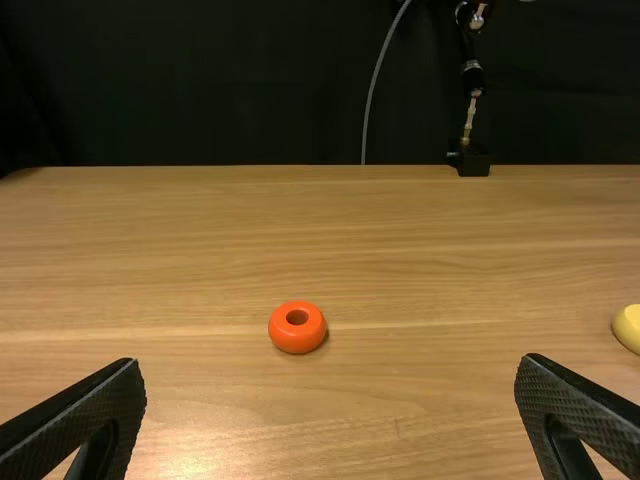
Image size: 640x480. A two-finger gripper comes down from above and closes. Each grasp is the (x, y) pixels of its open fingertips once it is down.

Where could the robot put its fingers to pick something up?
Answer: [[255, 335], [338, 332]]

